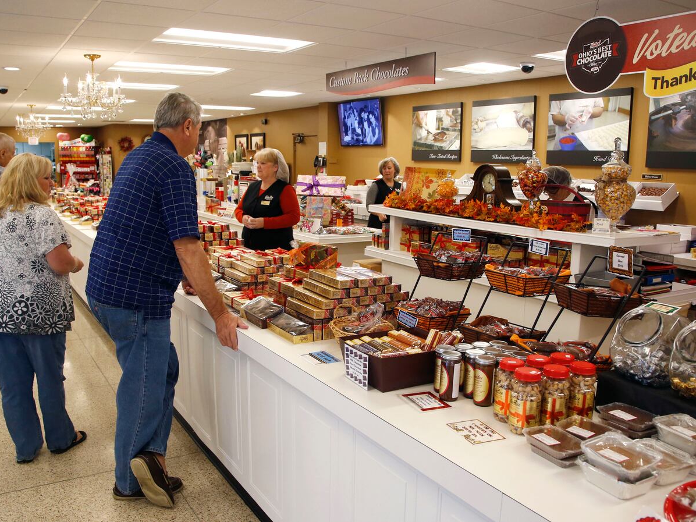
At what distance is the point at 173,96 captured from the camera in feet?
8.72

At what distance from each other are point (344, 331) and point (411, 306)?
409mm

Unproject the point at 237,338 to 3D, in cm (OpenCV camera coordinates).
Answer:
(-54, 38, 271)

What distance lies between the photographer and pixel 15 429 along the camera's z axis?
320 cm

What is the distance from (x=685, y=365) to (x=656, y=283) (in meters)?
1.97

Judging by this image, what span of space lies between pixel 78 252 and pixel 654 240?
639cm

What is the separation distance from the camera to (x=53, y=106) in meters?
14.3

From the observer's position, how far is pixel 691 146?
6.75 metres

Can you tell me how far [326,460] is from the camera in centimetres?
220

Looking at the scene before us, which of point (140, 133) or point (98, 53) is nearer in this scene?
point (98, 53)

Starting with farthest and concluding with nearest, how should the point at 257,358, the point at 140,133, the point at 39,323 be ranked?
the point at 140,133 → the point at 39,323 → the point at 257,358

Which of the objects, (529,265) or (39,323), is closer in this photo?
(39,323)

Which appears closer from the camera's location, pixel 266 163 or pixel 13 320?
pixel 13 320

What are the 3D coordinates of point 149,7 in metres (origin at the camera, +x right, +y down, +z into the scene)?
(-1.80, -2.30, 5.03)

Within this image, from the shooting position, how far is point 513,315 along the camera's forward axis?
410 centimetres

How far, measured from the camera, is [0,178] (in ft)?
10.1

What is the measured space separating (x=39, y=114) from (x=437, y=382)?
61.7 feet

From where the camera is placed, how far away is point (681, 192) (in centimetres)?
697

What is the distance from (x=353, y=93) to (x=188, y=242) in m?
4.82

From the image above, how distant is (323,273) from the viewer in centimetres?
274

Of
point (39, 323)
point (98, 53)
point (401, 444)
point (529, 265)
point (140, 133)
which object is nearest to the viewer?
point (401, 444)

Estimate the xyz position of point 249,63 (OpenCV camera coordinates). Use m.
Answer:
(-1.39, -2.79, 7.88)

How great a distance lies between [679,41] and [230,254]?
3.23 meters
